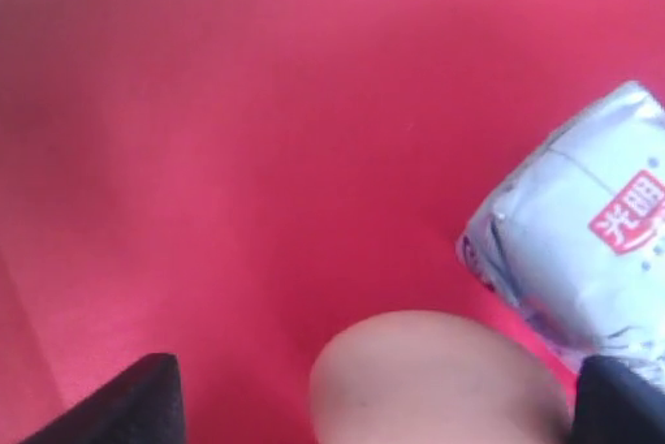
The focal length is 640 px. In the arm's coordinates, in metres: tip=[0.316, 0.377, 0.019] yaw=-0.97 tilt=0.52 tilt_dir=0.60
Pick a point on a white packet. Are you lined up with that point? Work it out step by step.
White packet: pixel (639, 275)
Spot straight below the gripper: (383, 399)
Error right in the picture: about 0.049 m
Error up in the picture: about 0.025 m
Picture right, in the arm's axes = (cos(yaw), sin(yaw)) = (cos(-0.97), sin(-0.97)) = (0.565, -0.825)
Picture up, in the arm's axes = (-sin(yaw), cos(yaw)) = (0.825, 0.565)
Move = error right * picture right + error up * picture up = 0.049 * (0.565, -0.825) + 0.025 * (0.825, 0.565) = (0.048, -0.026) m
New position = tip + move = (0.316, 0.377) + (0.048, -0.026) = (0.364, 0.351) m
Length of the move = sqrt(0.048^2 + (-0.026)^2) = 0.055 m
Lined up (within 0.02 m)? 0.055 >= 0.02, so no
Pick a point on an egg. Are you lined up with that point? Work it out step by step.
Egg: pixel (437, 436)
Spot straight below the gripper: (383, 399)
Error right in the picture: about 0.010 m
Error up in the picture: about -0.006 m
Picture right, in the arm's axes = (cos(yaw), sin(yaw)) = (cos(-0.97), sin(-0.97)) = (0.565, -0.825)
Picture up, in the arm's axes = (-sin(yaw), cos(yaw)) = (0.825, 0.565)
Move = error right * picture right + error up * picture up = 0.010 * (0.565, -0.825) + (-0.006) * (0.825, 0.565) = (0.001, -0.012) m
New position = tip + move = (0.316, 0.377) + (0.001, -0.012) = (0.317, 0.365) m
Length of the move = sqrt(0.001^2 + (-0.012)^2) = 0.012 m
Lined up (within 0.02 m)? 0.012 < 0.02, so yes
